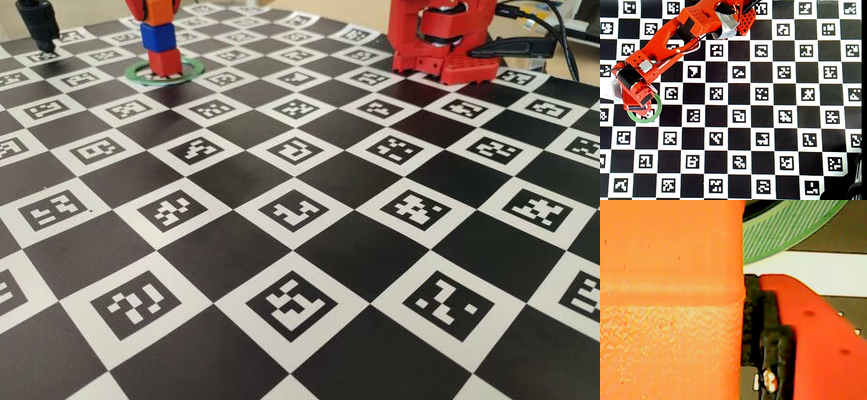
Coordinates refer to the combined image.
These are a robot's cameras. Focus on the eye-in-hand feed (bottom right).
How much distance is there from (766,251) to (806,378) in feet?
0.394

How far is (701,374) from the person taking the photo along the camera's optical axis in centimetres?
11.2

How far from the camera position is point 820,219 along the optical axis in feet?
0.662

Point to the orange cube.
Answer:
(644, 291)

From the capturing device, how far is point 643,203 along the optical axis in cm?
11.4

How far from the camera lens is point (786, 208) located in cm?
19.9

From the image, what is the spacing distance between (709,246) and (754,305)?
0.91 inches

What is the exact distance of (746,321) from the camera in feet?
0.400

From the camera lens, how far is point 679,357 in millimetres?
110

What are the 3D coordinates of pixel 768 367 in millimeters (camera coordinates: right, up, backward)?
(8, -16, -106)

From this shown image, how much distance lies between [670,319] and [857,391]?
45 mm

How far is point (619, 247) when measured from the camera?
107 mm

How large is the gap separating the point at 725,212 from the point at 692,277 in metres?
0.021

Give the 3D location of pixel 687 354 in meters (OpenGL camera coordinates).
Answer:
(-0.011, -0.013, -0.109)

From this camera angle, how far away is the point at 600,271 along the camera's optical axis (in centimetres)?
10.3
